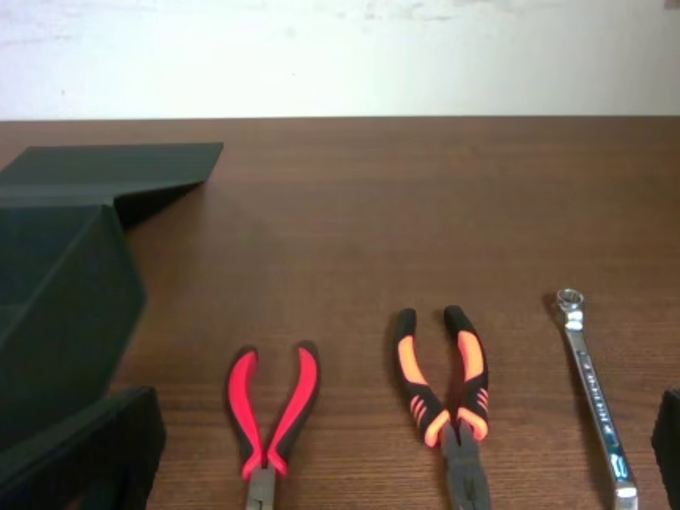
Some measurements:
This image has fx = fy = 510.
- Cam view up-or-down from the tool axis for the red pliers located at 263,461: Down
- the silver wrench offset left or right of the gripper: Right by 107 millimetres
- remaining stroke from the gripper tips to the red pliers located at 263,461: 108 millimetres
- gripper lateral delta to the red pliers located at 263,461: Left by 72 millimetres
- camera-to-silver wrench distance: 348 millimetres
